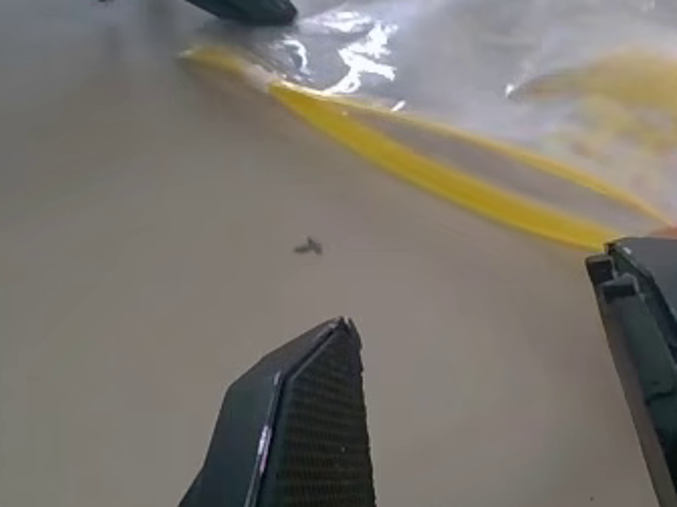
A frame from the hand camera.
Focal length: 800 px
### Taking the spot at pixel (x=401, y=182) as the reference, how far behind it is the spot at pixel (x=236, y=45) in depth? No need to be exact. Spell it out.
Five centimetres.

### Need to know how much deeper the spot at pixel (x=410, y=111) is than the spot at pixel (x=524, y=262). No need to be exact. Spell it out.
Four centimetres.

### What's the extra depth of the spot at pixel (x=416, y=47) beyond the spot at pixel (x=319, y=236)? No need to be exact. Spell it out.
Five centimetres.

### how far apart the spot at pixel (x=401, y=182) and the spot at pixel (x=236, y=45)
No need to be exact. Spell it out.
Ten centimetres.

